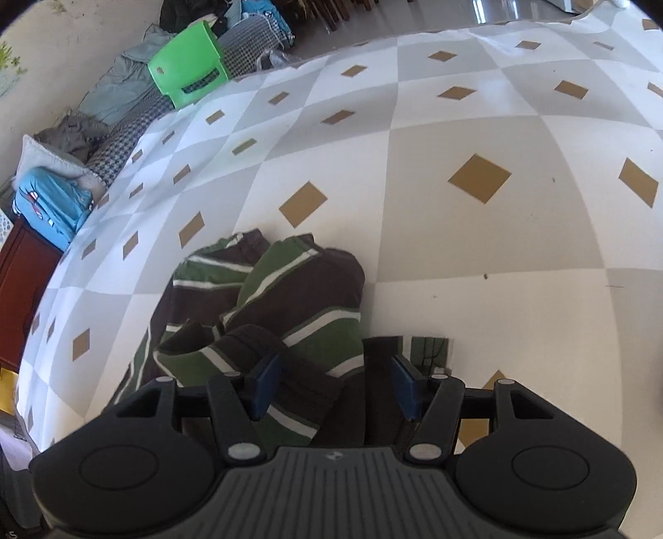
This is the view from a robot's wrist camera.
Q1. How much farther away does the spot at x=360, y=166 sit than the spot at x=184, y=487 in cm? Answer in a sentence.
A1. Along the optical axis, the spot at x=360, y=166 is offset behind the spot at x=184, y=487 by 24.4 centimeters.

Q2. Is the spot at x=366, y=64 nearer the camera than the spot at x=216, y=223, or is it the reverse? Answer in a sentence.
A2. When the spot at x=366, y=64 and the spot at x=216, y=223 are compared by distance to the camera, the closer is the spot at x=216, y=223.

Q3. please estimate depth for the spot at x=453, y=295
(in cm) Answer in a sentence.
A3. Measured from the camera, the spot at x=453, y=295 is 18.8 centimeters away.

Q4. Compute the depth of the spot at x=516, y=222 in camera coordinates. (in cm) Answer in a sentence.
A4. In camera coordinates, the spot at x=516, y=222 has a depth of 19.0 centimeters.

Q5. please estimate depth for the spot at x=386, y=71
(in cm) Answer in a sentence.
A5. From the lens, the spot at x=386, y=71 is about 42.7 centimeters away.

